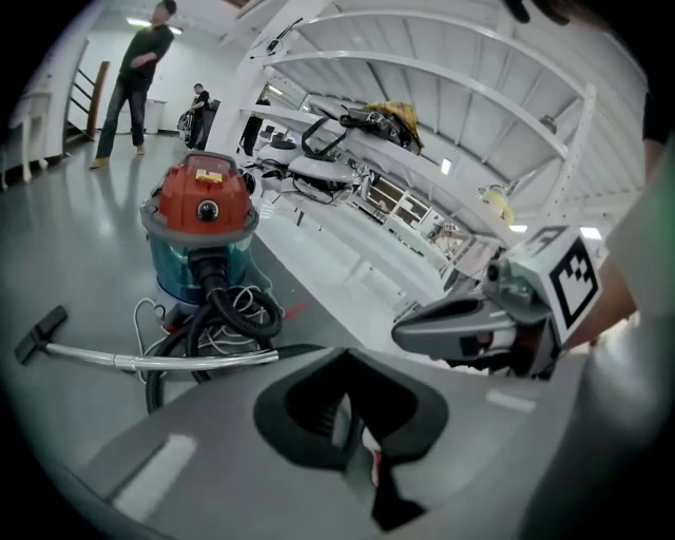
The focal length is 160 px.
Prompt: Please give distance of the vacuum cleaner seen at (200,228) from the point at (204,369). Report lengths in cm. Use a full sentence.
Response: A string stretched from the vacuum cleaner seen at (200,228) to the point at (204,369) would measure 32.8 cm.

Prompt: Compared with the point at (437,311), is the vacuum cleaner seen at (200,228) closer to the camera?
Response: No.

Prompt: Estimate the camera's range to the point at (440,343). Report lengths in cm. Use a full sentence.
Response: Seen from the camera, the point at (440,343) lies at a depth of 11.1 cm.

